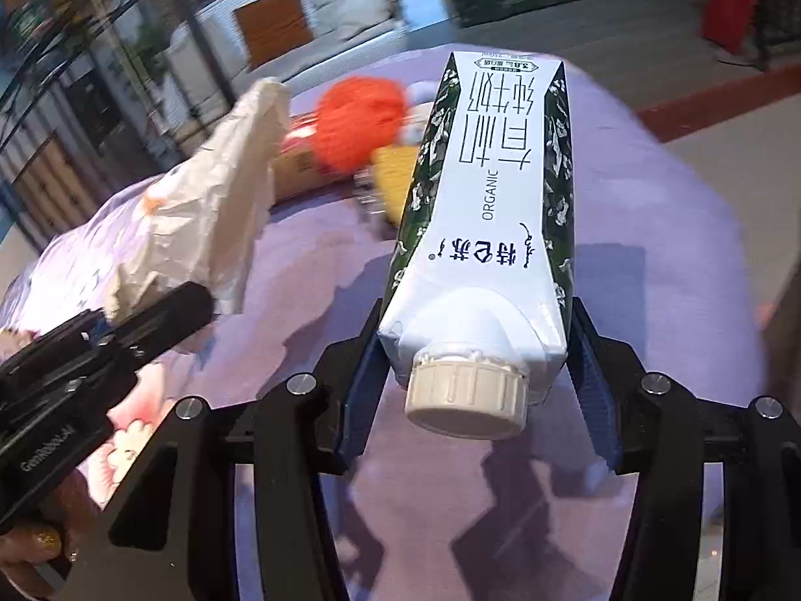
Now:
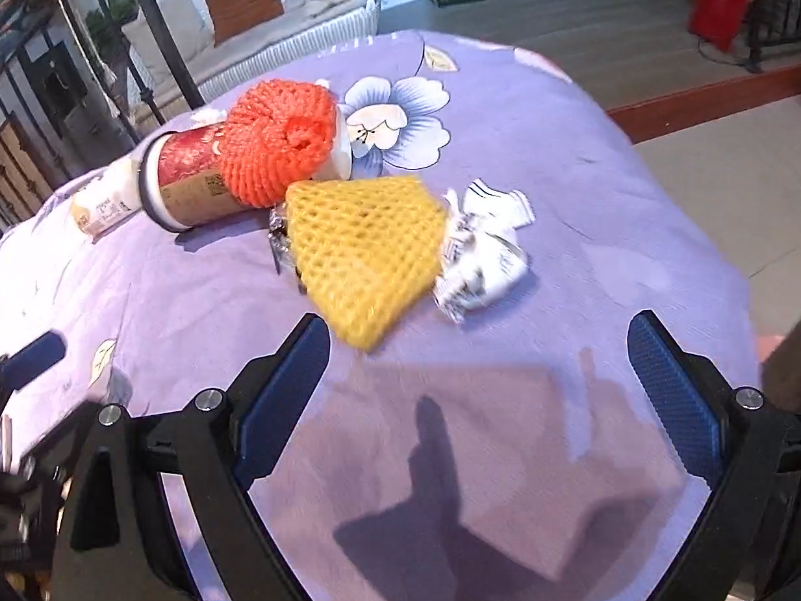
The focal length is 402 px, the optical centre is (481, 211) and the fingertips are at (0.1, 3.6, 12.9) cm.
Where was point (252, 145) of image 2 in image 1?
[344, 122]
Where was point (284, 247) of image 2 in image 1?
[371, 199]
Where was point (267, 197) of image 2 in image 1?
[356, 161]
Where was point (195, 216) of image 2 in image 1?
[282, 191]
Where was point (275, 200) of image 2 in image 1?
[361, 164]
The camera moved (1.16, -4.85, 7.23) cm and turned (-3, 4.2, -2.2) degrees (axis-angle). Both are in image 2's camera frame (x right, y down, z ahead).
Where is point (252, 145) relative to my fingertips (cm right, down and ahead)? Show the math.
In image 1: (344, 122)
Lens distortion: too large to triangulate
Depth by eye ≈ 20.2 cm
Right of the camera ≈ -13.2 cm
Down from the camera ≈ -3.8 cm
From the fingertips = (right, down, depth) - fingertips = (-13.2, -3.8, 20.2) - (0.1, 3.6, 12.9) = (-13.3, -7.4, 7.3) cm
If I closed now, would that point be between the fingertips? no
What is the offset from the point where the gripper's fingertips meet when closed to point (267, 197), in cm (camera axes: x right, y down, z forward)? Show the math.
In image 1: (356, 161)
Lens distortion: noticeable, but triangulation still works here
Corrected for the turn = (356, 161) rotated by (3, -4.2, 2.2) degrees = (324, 132)
Disparity in y = 132 - 197 = -65 px
Pixels from centre = 132 - 211 = -79 px
Depth = (focal length × move down - pixels from centre × move ahead) / disparity = (402 × (-4.85) - (-79) × 7.23) / (-65) = (-1949.7 - (-571.17)) / (-65) = -1378.53 / (-65) = 21.2 cm
Right of the camera ≈ -12.5 cm
Down from the camera ≈ -0.8 cm
From the fingertips = (right, down, depth) - fingertips = (-12.5, -0.8, 21.2) - (0.1, 3.6, 12.9) = (-12.6, -4.4, 8.3) cm
If I closed now, would that point be between the fingertips? no
